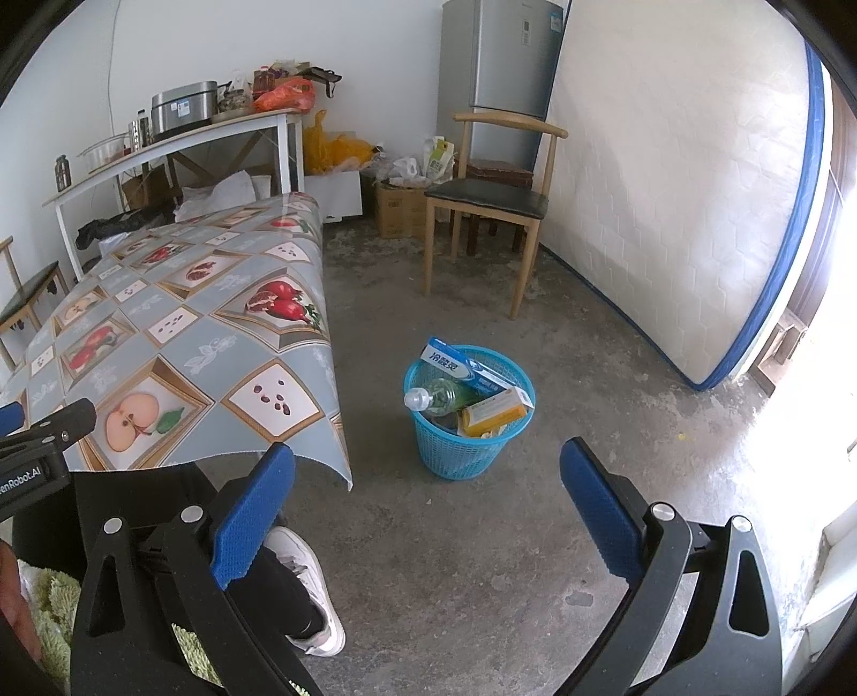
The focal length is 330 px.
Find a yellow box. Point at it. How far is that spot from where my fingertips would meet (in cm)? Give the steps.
Where the fingertips would meet: pixel (427, 444), depth ≈ 12.9 cm
Yellow box: pixel (493, 413), depth ≈ 58.9 cm
Ahead = object depth - fingertip depth = 58.9 - 12.9 = 46.0 cm
Right of the fingertips ≈ 12.6 cm
Down from the fingertips ≈ 7.3 cm
Straight-line distance = sqrt(ahead^2 + right^2 + down^2) = sqrt(46.0^2 + 12.6^2 + 7.3^2) = 48.2 cm
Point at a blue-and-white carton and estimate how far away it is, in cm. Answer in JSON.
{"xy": [461, 367], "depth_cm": 63.6}
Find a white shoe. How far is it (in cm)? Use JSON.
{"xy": [311, 584], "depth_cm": 43.1}
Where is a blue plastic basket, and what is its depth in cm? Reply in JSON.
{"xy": [461, 455], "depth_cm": 58.4}
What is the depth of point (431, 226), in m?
1.092
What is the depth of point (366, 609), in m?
0.472
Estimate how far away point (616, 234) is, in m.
1.211
